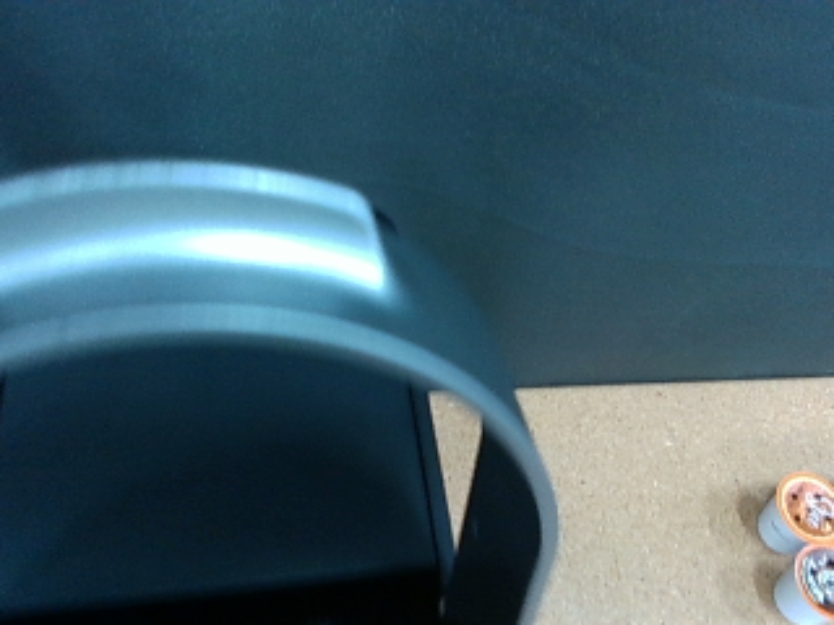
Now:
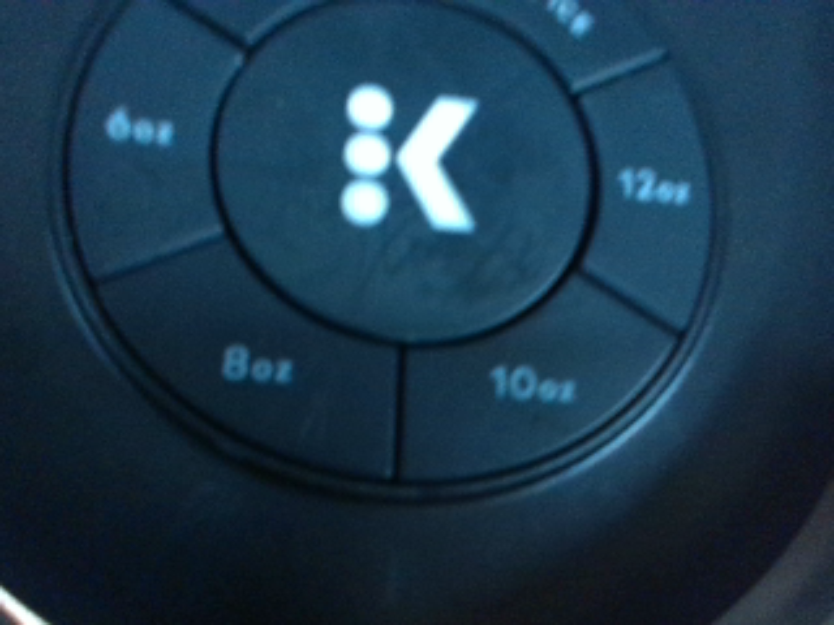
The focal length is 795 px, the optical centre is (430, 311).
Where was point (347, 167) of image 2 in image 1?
out of view
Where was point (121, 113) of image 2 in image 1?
out of view
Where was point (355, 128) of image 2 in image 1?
out of view
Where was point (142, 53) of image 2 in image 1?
out of view
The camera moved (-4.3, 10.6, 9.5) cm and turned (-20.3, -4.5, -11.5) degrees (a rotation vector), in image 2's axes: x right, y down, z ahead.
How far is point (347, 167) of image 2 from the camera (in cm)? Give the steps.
Match in image 1: out of view, so can't triangulate
Estimated depth: about 8.1 cm
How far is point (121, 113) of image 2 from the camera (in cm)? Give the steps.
Match in image 1: out of view, so can't triangulate
Estimated depth: about 7.8 cm
